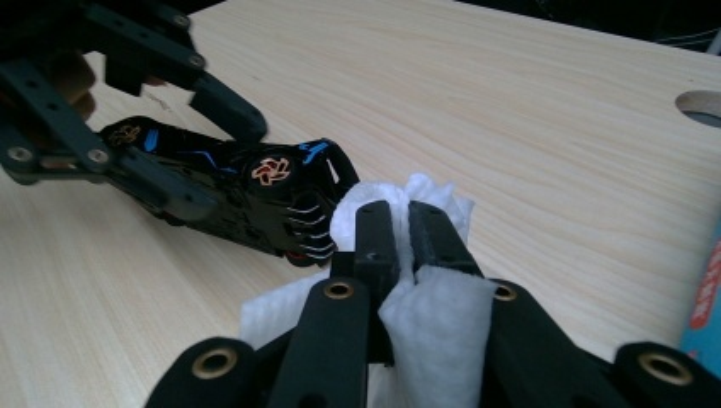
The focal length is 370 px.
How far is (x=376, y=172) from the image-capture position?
0.246 m

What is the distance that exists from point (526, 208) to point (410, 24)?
0.898ft

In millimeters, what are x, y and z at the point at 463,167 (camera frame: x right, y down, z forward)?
(68, -24, 243)

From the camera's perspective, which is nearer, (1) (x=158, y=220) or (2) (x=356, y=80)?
(1) (x=158, y=220)

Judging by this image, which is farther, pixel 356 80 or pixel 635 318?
pixel 356 80

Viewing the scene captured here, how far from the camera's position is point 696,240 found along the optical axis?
0.624ft

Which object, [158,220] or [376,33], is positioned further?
[376,33]

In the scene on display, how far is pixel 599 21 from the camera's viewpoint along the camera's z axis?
5.028ft

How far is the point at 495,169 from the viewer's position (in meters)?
0.238

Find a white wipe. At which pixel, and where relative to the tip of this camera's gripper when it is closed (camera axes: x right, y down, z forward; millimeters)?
(434, 313), offset (4, 12, -49)

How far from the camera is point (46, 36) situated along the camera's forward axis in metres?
0.151

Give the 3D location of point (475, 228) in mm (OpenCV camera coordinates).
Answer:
(65, 14, 208)

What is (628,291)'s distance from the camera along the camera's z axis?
17.5 centimetres

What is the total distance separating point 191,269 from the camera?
0.206 m

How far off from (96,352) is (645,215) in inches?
11.63

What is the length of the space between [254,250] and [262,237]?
0.95 inches

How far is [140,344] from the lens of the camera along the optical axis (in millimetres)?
179

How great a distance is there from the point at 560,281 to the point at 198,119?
0.289 metres
